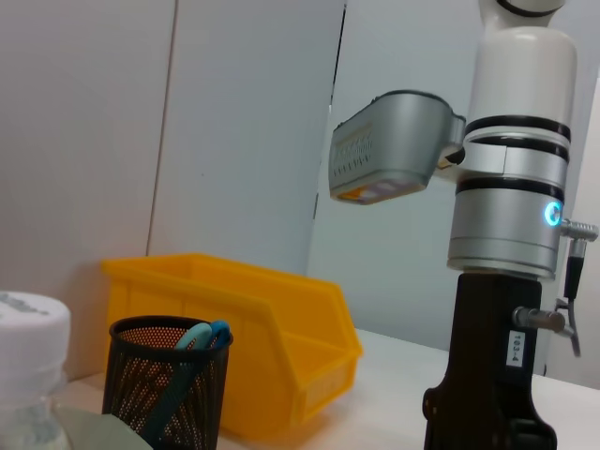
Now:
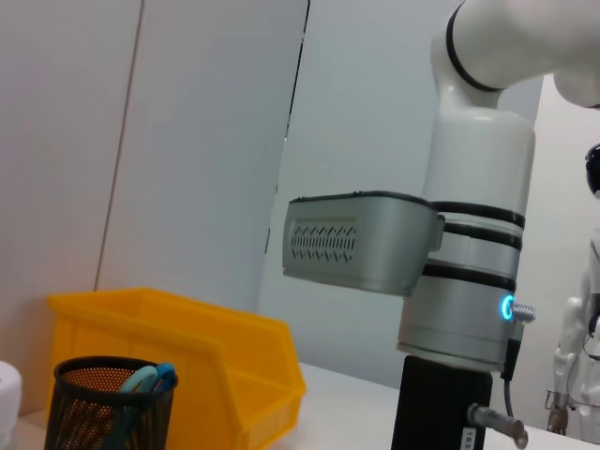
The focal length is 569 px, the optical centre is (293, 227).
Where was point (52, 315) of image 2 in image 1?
[107, 279]
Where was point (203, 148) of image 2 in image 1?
[248, 110]
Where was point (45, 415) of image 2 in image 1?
[103, 376]
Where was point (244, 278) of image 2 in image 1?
[293, 244]
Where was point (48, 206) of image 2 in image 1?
[97, 170]
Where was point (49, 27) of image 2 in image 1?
out of view
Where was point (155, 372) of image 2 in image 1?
[209, 329]
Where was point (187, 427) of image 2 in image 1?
[243, 386]
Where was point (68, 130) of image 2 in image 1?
[113, 92]
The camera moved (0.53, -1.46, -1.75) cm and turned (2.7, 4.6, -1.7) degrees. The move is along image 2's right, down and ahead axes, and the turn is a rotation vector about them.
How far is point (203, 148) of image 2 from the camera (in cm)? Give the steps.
Same point in image 1: (248, 110)
Lens distortion: small
Corrected for the turn = (248, 110) rotated by (-2.7, -4.6, 1.7) degrees = (205, 135)
Disparity in y = 135 - 148 = -13 px
Pixels from centre = 135 - 227 = -92 px
Depth = (focal length * move down - pixels from centre * move ahead) / disparity = (569 * (-1.46) - (-92) * (-1.75)) / (-13) = (-830.74 - 161) / (-13) = -991.74 / (-13) = 76.3 cm
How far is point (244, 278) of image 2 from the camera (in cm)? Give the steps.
Same point in image 1: (293, 244)
Lens distortion: small
Corrected for the turn = (293, 244) rotated by (-2.7, -4.6, 1.7) degrees = (246, 270)
Disparity in y = 270 - 278 = -8 px, too small to triangulate
Depth ~ 93.0 cm
